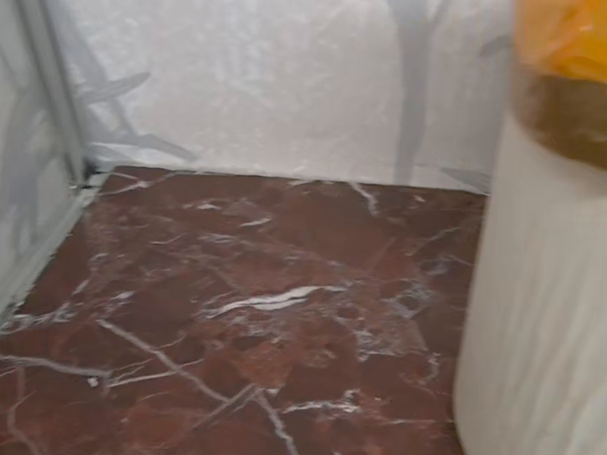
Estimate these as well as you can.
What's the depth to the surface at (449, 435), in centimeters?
36.2

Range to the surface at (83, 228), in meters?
0.542

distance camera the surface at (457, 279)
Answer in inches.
19.2

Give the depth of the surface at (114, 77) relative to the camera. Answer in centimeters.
61.8

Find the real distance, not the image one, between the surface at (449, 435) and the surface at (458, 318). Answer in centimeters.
11.1

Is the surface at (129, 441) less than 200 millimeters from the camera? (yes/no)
no

